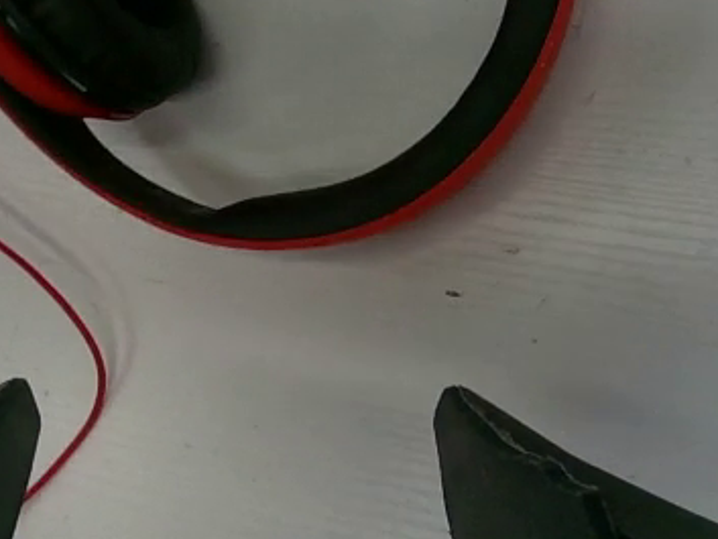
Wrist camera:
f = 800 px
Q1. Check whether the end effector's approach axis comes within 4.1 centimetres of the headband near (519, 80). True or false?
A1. false

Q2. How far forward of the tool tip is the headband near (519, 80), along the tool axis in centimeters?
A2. 9.5 centimetres

